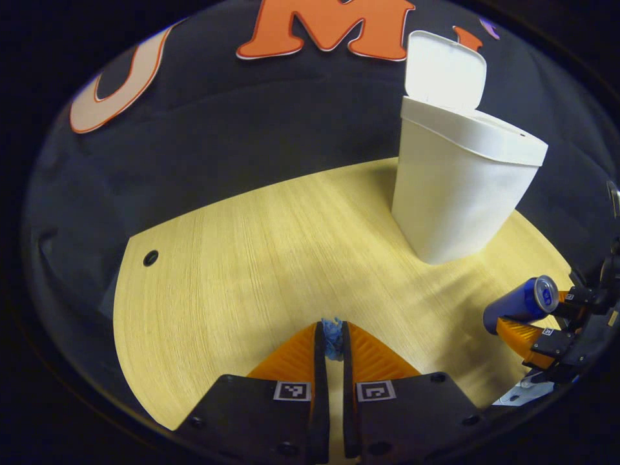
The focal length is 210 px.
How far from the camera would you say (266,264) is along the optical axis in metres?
0.249

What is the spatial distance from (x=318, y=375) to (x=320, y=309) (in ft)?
0.445

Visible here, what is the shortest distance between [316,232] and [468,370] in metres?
0.279

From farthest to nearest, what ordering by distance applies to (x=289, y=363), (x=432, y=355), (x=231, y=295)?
(x=231, y=295) → (x=432, y=355) → (x=289, y=363)

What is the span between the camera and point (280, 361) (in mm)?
83

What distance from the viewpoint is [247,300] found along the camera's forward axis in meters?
0.218

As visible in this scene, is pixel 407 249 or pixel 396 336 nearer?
pixel 396 336

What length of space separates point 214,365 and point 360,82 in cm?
46.3

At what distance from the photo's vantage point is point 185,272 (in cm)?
24.8

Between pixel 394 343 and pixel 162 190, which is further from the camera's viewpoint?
pixel 162 190

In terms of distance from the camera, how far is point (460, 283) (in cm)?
19.9

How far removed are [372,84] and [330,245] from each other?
29.4cm

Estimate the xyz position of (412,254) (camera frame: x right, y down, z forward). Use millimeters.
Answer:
(128, 32, 235)

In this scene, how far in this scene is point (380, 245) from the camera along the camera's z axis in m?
0.251

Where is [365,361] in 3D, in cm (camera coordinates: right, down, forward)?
(2.5, 7.2, 8.0)

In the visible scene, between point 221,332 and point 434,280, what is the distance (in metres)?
0.256

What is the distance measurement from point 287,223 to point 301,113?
7.26 inches

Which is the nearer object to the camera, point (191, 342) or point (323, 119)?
point (191, 342)

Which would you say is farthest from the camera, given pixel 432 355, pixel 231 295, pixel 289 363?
pixel 231 295

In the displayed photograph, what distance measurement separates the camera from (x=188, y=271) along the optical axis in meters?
0.250

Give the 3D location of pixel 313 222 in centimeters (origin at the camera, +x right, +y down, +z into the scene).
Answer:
(0.5, -1.6, 28.6)

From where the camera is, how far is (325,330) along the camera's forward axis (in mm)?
119

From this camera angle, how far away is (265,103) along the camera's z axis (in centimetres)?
22.4
